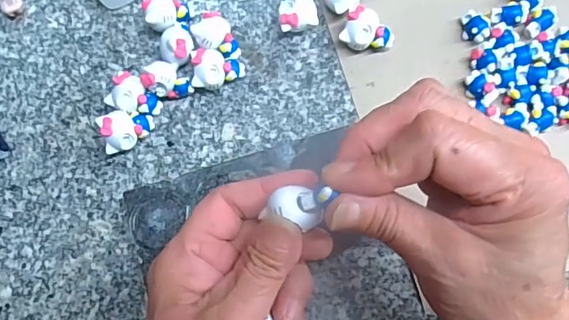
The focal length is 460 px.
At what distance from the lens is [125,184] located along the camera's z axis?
299mm

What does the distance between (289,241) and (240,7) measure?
0.676 ft

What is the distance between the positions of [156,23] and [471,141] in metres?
0.224

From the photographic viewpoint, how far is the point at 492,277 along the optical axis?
0.566 ft

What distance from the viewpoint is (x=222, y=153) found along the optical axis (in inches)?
12.09

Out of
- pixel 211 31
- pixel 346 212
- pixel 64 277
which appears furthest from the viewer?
pixel 211 31

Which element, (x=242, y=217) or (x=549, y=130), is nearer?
(x=242, y=217)

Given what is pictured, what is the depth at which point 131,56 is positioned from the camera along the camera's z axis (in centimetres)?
32.3

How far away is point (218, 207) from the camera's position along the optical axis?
21.0 cm

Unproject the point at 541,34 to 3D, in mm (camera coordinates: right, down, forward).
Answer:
(168, -82, 326)

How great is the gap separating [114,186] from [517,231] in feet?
0.769

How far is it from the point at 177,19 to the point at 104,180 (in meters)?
0.121

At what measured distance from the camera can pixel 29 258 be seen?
28.2 centimetres

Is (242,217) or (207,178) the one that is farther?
(207,178)

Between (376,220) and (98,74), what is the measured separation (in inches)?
9.12

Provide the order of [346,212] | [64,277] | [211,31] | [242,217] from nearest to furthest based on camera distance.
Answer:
[346,212] → [242,217] → [64,277] → [211,31]

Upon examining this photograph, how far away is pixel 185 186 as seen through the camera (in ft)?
0.922

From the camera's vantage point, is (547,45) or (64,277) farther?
(547,45)

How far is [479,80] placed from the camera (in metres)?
0.314

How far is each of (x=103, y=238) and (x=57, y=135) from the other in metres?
0.080

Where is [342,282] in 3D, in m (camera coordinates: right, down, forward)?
(0.036, 0.077, 0.289)

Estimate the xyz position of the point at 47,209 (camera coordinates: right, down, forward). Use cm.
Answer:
(-15.8, 3.3, 29.1)

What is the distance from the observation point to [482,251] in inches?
6.75
